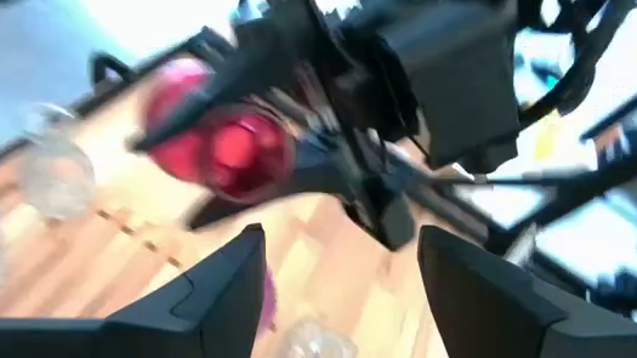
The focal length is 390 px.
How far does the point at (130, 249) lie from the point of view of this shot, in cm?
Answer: 36.2
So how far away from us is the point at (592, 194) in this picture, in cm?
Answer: 63.6
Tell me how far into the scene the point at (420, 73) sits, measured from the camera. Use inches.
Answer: 5.2
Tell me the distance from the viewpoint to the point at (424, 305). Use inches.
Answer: 25.8
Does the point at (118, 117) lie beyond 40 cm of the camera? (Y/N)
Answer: Y
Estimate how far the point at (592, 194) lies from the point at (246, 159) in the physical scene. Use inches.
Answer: 26.1
